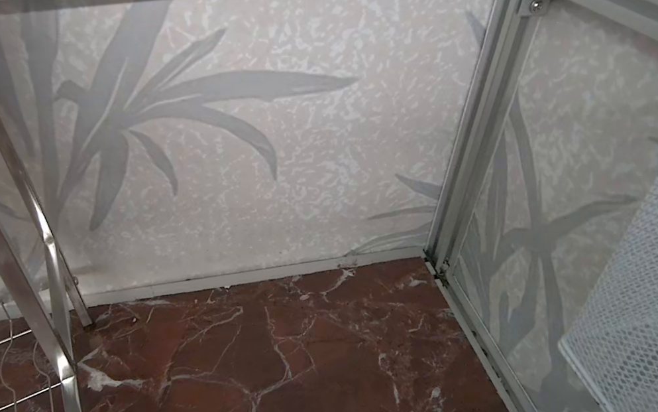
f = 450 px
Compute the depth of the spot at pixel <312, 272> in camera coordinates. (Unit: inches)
Its depth is about 24.6 inches.
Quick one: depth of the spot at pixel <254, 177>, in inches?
Roughly 21.7 inches from the viewpoint.
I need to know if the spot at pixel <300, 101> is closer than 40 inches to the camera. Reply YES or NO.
YES
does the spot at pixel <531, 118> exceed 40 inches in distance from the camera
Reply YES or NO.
NO
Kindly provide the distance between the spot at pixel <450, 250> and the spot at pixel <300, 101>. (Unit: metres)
That's roughly 0.309 metres.
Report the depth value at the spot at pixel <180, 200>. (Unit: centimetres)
Close to 53.8 centimetres.
